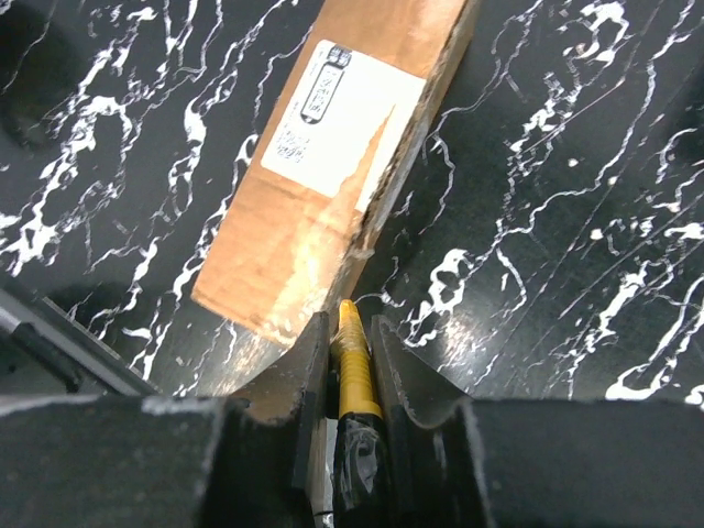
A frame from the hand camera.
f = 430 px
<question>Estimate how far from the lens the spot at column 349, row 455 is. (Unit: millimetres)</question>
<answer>The camera is separated from the spot at column 349, row 455 by 82 mm.</answer>
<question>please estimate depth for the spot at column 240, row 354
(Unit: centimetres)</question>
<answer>The estimated depth of the spot at column 240, row 354 from the camera is 30.5 cm.</answer>
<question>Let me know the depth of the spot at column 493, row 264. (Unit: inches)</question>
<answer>The distance from the camera to the spot at column 493, row 264 is 11.1 in.</answer>
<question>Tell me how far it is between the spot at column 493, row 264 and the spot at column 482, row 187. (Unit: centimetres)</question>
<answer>As the crow flies, the spot at column 493, row 264 to the spot at column 482, row 187 is 5.2 cm.</answer>
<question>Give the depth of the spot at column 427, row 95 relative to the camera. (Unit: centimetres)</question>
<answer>The spot at column 427, row 95 lies at roughly 23.0 cm from the camera.</answer>
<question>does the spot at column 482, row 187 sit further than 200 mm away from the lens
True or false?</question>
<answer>true</answer>
